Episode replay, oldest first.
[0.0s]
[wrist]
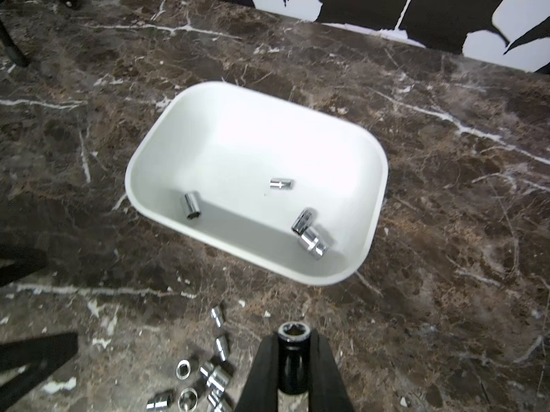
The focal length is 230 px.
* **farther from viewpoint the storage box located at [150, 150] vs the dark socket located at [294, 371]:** The storage box.
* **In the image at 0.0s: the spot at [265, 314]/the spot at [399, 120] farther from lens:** The spot at [399, 120].
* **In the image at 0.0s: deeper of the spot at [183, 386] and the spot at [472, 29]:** The spot at [472, 29].
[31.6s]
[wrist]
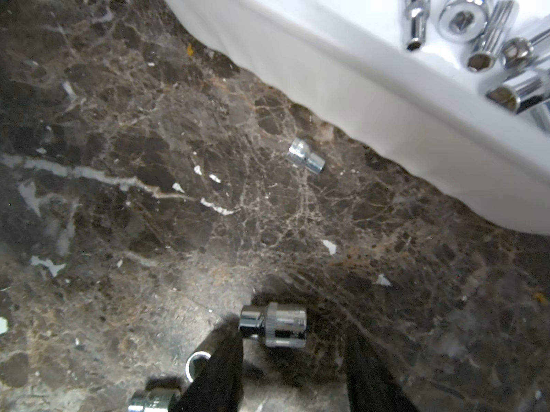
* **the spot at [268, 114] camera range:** 118mm.
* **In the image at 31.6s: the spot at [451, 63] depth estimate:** 103mm.
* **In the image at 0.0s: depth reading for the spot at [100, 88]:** 383mm.
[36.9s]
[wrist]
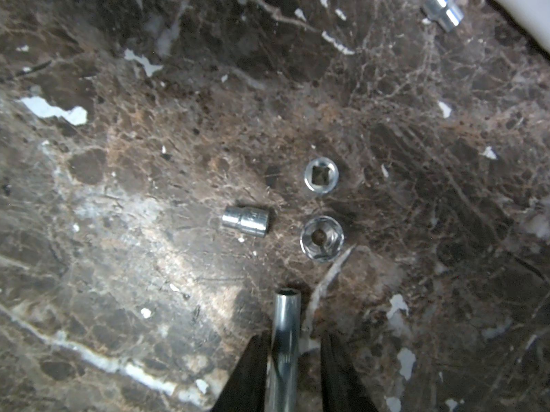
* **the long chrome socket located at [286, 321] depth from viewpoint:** 92mm.
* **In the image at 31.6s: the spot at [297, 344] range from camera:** 95mm.
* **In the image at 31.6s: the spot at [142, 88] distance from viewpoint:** 127mm.
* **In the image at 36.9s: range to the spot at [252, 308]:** 104mm.
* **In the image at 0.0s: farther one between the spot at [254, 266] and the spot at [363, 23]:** The spot at [363, 23].
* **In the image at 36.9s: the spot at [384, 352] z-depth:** 100mm.
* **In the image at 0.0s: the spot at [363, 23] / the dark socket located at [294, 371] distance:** 495mm.
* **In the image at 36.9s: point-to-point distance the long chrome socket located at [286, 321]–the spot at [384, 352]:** 49mm.
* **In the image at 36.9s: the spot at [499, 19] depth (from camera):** 104mm.
